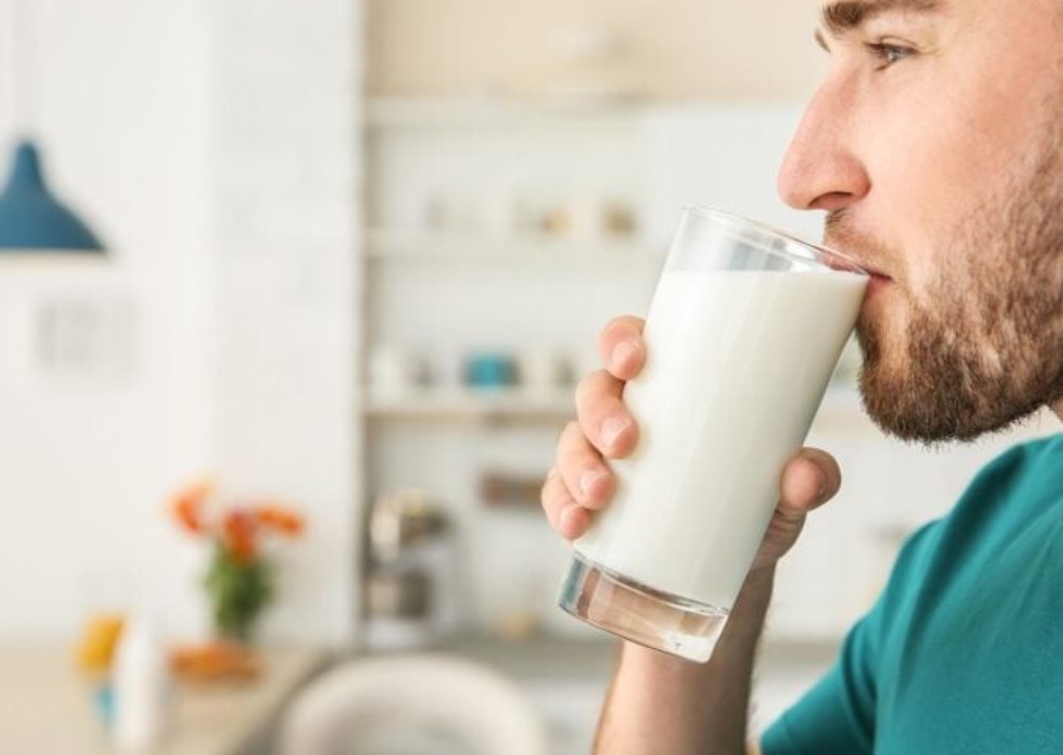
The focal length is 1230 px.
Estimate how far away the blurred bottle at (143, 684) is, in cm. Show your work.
Edges: (139, 616), (139, 752)
Actual size ~ 26.6 cm
Size in pixels = 752 - 616 = 136 px
Distance = focal length * actual size / size in pixels = 1230 * 26.6 / 136 = 240.6 cm
